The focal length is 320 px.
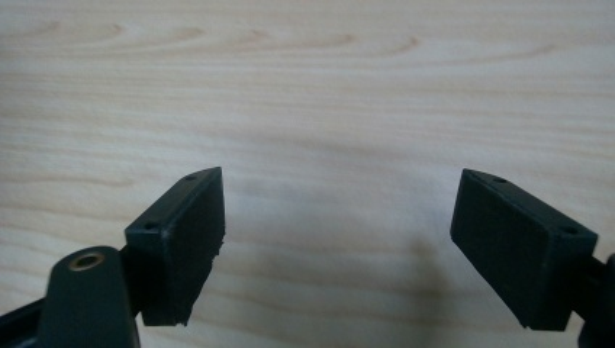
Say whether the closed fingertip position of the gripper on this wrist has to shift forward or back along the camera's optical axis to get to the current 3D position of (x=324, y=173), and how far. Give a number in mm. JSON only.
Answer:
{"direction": "forward", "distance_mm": 20}

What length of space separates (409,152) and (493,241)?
6.1 cm

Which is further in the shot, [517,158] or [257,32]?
[257,32]

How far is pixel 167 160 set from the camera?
14.0 cm

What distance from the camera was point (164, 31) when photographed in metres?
0.179

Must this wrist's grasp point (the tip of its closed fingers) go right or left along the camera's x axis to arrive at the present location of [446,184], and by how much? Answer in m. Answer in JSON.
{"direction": "right", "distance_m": 0.047}

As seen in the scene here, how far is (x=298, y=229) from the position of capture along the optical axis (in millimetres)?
122

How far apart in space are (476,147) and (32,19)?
10.29 inches

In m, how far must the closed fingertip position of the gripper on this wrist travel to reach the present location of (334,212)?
0.015

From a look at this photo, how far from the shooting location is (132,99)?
0.157m

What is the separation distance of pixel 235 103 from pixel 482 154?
0.112 m

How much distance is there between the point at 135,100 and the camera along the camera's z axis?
0.157m

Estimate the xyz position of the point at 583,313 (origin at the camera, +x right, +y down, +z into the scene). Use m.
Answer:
(0.056, 0.028, 0.063)

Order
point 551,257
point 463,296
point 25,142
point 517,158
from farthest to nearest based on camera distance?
point 25,142 > point 517,158 > point 463,296 > point 551,257

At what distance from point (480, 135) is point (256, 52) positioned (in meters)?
0.116

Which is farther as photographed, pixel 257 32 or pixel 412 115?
pixel 257 32

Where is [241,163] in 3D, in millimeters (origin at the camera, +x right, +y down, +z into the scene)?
(-28, -5, 136)

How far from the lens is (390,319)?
0.106 m

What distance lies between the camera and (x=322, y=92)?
151 millimetres

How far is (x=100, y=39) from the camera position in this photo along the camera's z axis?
18.0 centimetres

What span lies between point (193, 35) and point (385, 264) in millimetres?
156

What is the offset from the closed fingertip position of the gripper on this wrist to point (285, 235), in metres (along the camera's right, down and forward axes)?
(-0.017, 0.017, 0.009)

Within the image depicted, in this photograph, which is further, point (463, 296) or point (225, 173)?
point (225, 173)

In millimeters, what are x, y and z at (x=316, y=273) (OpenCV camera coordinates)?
(4, 36, 114)

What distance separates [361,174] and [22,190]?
0.487 feet

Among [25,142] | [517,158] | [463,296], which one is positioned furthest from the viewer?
[25,142]

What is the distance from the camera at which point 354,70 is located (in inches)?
6.14
